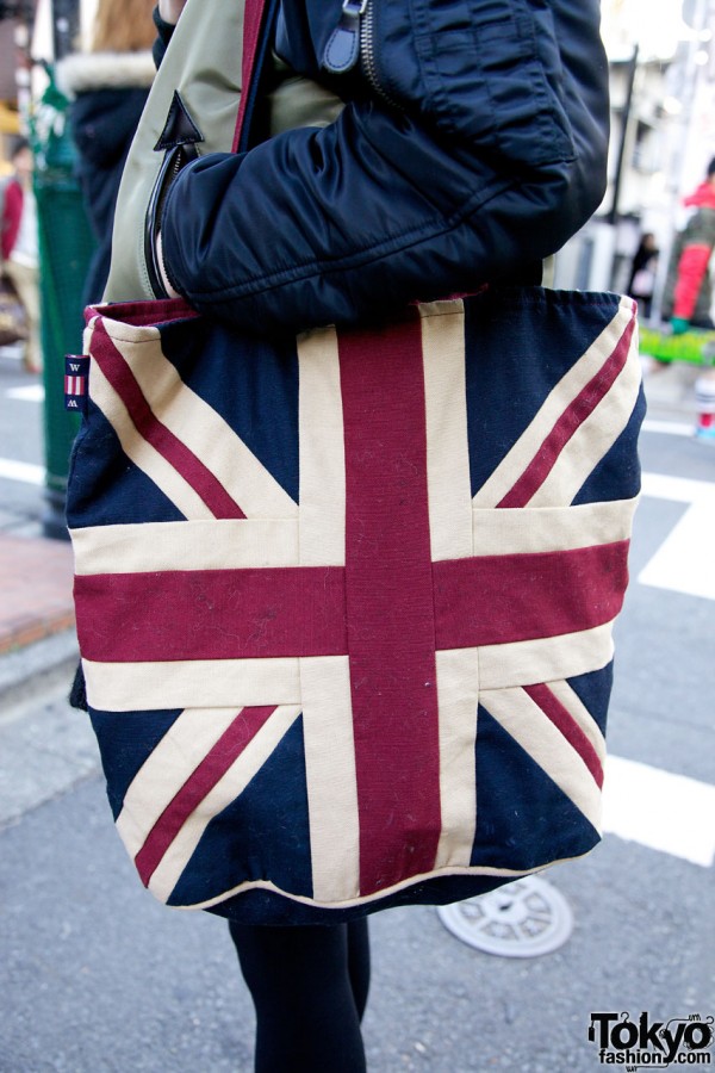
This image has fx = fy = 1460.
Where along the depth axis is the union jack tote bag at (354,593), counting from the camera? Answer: 1102 millimeters
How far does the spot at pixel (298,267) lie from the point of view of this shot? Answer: 1063 millimeters
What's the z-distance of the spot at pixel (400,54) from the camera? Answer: 1023 millimeters
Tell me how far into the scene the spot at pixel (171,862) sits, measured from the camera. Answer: 1120 millimeters
